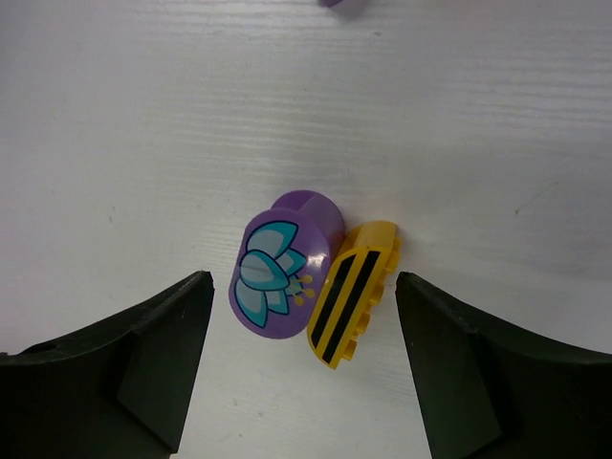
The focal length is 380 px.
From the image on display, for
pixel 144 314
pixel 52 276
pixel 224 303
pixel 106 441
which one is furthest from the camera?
pixel 52 276

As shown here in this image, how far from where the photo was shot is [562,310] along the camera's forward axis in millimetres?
160

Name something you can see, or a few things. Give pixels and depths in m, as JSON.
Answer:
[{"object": "yellow striped brick", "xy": [352, 291], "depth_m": 0.150}, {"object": "purple flower brick", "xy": [282, 277], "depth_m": 0.156}]

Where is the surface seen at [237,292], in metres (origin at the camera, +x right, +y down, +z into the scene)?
(-0.028, 0.028, 0.165)

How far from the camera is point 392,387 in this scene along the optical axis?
19.7cm

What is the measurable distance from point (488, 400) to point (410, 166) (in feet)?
0.342

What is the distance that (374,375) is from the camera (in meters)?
0.198

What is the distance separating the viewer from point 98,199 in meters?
0.208

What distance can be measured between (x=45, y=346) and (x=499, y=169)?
0.517 feet

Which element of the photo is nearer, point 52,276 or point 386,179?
point 386,179

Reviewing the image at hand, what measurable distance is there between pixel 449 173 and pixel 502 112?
2.9 cm

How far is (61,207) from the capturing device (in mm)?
217

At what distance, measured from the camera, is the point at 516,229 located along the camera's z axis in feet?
0.506

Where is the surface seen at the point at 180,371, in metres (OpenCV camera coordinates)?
(-0.037, 0.044, 0.114)

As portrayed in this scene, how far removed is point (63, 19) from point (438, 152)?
0.606 ft

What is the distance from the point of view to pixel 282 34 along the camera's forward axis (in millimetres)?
154

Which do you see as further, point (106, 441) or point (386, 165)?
point (386, 165)

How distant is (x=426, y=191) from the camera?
0.159 metres
